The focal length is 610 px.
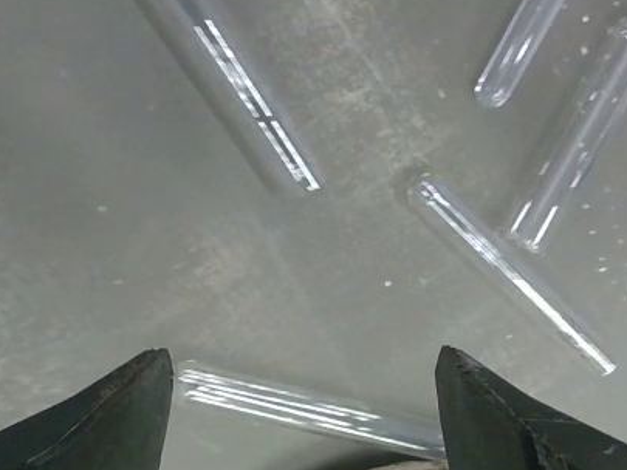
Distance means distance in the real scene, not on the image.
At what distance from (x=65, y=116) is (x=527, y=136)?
17.7cm

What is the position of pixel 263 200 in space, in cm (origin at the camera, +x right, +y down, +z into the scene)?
(-1.9, -1.3, 22.7)

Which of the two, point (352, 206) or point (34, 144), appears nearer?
point (34, 144)

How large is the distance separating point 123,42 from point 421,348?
173 millimetres

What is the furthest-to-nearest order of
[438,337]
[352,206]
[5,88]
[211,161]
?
[438,337], [352,206], [211,161], [5,88]

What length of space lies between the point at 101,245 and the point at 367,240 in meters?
0.10

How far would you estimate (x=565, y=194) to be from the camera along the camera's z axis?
269 mm

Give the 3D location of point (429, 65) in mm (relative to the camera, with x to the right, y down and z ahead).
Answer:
(43, -63, 232)

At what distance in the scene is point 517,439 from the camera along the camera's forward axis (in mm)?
89

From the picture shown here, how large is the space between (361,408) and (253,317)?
72 millimetres

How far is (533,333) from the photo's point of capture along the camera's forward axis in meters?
0.29

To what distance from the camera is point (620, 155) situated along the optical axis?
27.2 cm

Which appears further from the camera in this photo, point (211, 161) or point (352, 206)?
point (352, 206)

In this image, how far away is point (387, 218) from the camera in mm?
245

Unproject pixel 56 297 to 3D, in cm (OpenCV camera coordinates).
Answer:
(-9.2, 2.2, 21.3)

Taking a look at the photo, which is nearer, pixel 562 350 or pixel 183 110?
pixel 183 110

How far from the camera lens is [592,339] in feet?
0.99

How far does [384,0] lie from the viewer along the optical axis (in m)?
0.22

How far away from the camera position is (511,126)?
25.0cm

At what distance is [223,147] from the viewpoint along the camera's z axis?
0.711 ft

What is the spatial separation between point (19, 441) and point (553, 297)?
9.97 inches

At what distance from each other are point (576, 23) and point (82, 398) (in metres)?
0.23

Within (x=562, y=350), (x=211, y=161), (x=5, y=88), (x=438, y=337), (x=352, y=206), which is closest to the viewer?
(x=5, y=88)
